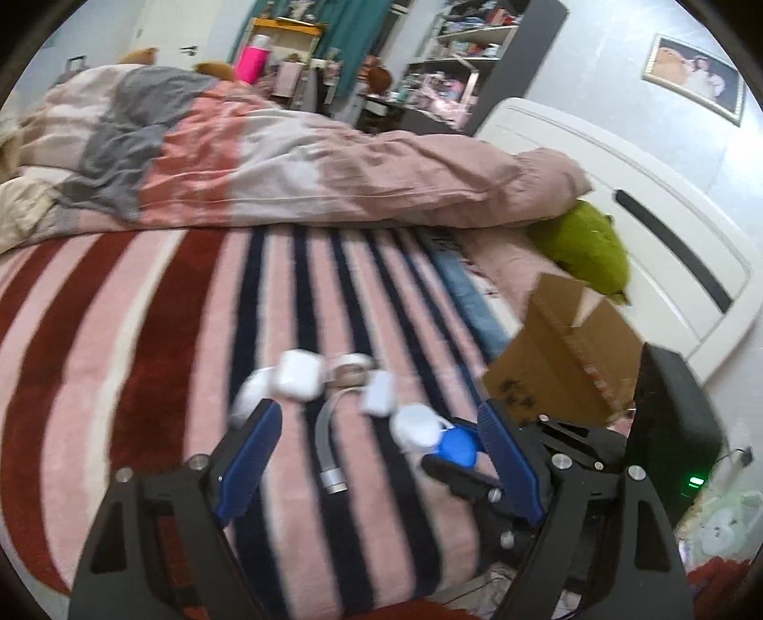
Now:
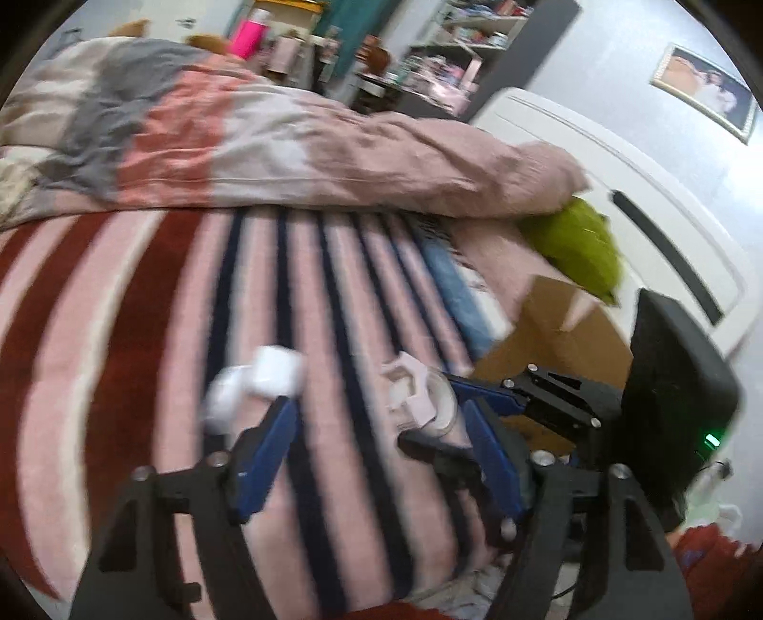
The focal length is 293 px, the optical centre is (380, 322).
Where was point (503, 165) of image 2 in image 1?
[505, 173]
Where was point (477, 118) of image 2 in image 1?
[480, 130]
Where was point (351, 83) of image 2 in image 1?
[354, 103]
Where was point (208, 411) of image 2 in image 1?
[236, 410]
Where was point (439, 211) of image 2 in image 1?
[448, 222]
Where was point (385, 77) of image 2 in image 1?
[387, 96]
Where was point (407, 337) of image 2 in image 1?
[424, 342]
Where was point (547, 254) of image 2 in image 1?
[556, 259]
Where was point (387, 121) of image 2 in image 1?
[392, 139]
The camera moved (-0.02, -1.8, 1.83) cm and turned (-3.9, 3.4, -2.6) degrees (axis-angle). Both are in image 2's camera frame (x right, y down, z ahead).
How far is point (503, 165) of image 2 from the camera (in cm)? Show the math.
Same point in image 1: (505, 173)
Lens distortion: too large to triangulate
Estimated depth ≈ 47.4 cm
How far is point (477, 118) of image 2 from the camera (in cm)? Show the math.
Same point in image 1: (480, 130)
Lens distortion: too large to triangulate
Estimated depth ≈ 119.0 cm
